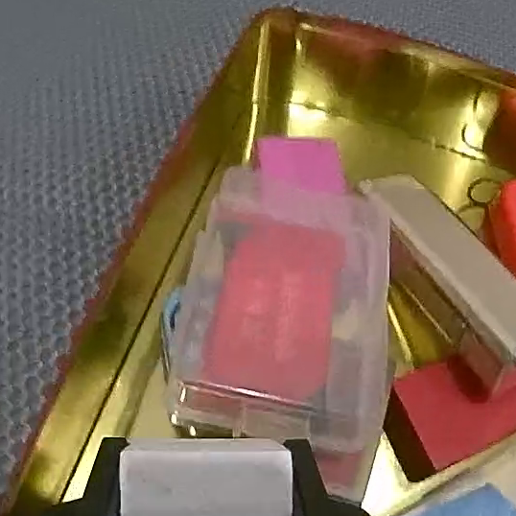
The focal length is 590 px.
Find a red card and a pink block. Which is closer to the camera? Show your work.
Red card: pixel (281, 315), depth ≈ 14.8 cm
Pink block: pixel (302, 161), depth ≈ 19.6 cm
Comparison: 14.8 < 19.6
Closer to the camera: red card
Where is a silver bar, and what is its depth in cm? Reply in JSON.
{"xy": [468, 268], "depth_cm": 16.0}
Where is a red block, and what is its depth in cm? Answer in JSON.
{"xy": [481, 410], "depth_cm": 15.1}
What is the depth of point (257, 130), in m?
0.222
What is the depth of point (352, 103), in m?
0.220
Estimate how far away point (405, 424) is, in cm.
15.4
